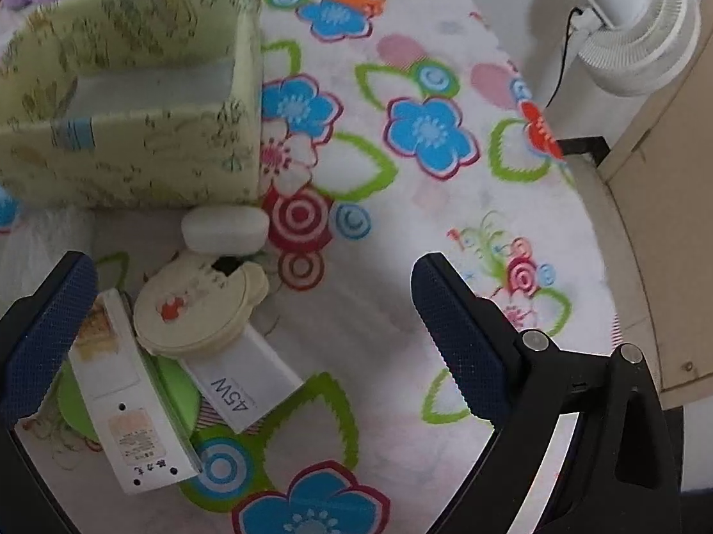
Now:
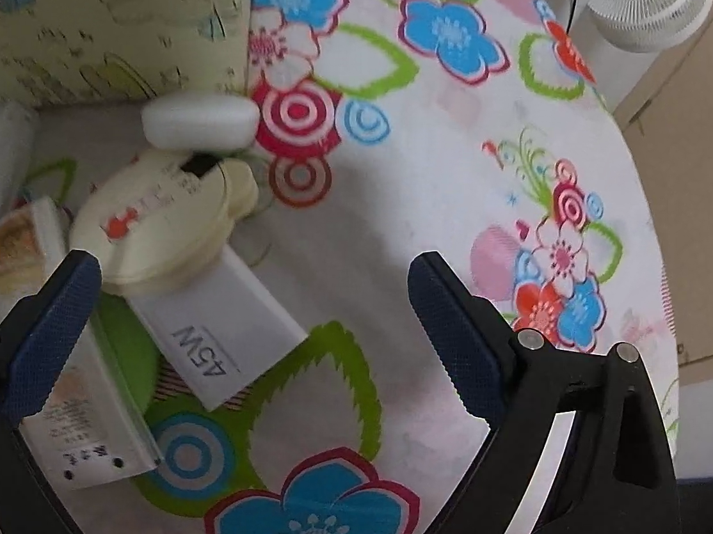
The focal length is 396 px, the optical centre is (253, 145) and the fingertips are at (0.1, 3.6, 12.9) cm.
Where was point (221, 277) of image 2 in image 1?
[244, 344]
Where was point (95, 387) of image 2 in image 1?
[157, 420]
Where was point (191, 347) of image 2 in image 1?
[224, 392]
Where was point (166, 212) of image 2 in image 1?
[203, 301]
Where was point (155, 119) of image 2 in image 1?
[192, 231]
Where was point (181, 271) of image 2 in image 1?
[216, 342]
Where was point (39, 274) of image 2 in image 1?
[111, 344]
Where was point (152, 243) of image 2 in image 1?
[195, 323]
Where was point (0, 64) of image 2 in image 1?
[62, 179]
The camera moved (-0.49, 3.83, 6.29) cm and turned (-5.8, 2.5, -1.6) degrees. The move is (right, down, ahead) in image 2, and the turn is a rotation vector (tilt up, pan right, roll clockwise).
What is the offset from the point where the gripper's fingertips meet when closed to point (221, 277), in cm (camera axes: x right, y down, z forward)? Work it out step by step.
Match in image 1: (244, 344)
Lens distortion: too large to triangulate
Depth by eye ~ 13.8 cm
Right of the camera ~ -1.2 cm
Down from the camera ~ 4.8 cm
Offset = (right, down, depth) - fingertips = (-1.2, 4.8, 13.8) - (0.1, 3.6, 12.9) = (-1.3, 1.2, 0.9) cm
Would closing now pinch that exact spot? maybe
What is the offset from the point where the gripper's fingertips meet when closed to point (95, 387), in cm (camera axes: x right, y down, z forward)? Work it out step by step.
Match in image 1: (157, 420)
Lens distortion: noticeable, but triangulation still works here
With the camera's turn undone = (157, 420) rotated by (5.8, -2.5, 1.6) degrees = (138, 364)
Disparity in x = 138 - 95 = 43 px
Pixels from centre = 138 - 253 = -115 px
Depth = (focal length * move right - pixels from centre * move ahead) / disparity = (396 * (-0.49) - (-115) * 6.29) / 43 = (-194.04 - (-723.35)) / 43 = 529.31 / 43 = 12.3 cm
Right of the camera ~ -6.1 cm
Down from the camera ~ 9.4 cm
Offset = (right, down, depth) - fingertips = (-6.1, 9.4, 12.3) - (0.1, 3.6, 12.9) = (-6.2, 5.8, -0.6) cm
Would closing now pinch that exact spot? no
